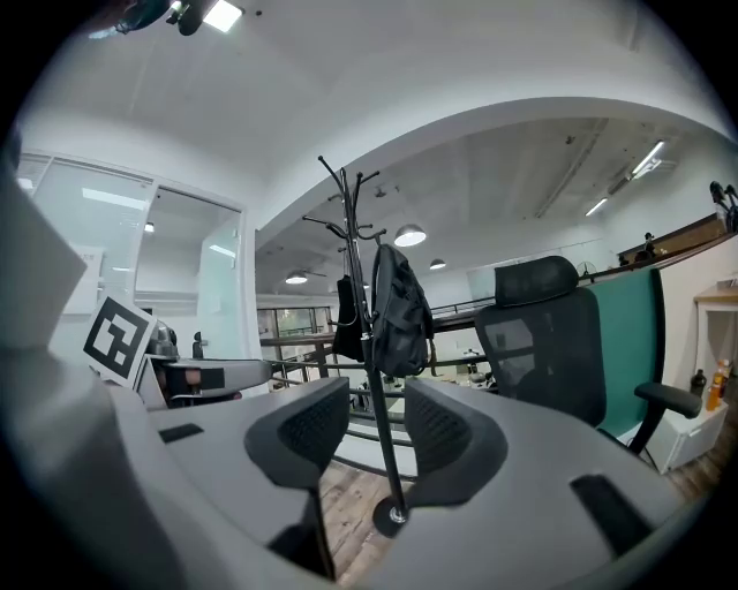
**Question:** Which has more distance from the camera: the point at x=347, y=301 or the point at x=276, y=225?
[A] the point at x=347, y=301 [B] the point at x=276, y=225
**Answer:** B

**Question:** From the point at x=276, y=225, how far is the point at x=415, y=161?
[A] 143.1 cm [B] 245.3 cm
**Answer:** B

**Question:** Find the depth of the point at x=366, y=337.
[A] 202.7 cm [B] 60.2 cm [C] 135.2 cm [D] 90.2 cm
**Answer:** B

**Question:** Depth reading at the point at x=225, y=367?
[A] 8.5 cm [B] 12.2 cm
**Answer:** B

